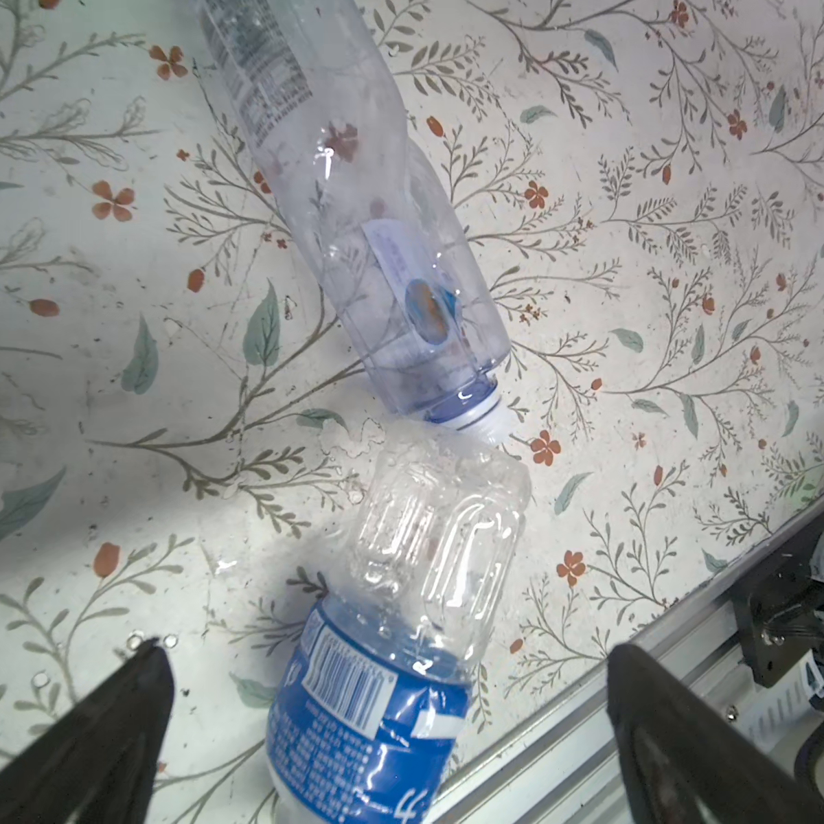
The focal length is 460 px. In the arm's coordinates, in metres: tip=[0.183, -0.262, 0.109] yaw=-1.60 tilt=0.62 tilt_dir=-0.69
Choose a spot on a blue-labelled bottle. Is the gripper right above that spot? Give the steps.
Blue-labelled bottle: pixel (372, 705)
Going straight down, the gripper lands at: (302, 541)
Gap right in the picture ≈ 0.010 m
Gap up in the picture ≈ -0.037 m
Picture right, in the arm's axes = (cos(yaw), sin(yaw)) = (cos(-1.60), sin(-1.60)) = (-0.029, -1.000)
Picture up, in the arm's axes = (-sin(yaw), cos(yaw)) = (1.000, -0.029)
Move = gap right × picture right + gap up × picture up = 0.010 × (-0.029, -1.000) + (-0.037) × (1.000, -0.029) = (-0.037, -0.009) m
Goal = tip + move = (0.183, -0.262) + (-0.037, -0.009) = (0.146, -0.271) m
Length of the move = √((-0.037)² + (-0.009)²) = 0.038 m
Lined up (within 0.02 m)? 0.038 ≥ 0.02, so no
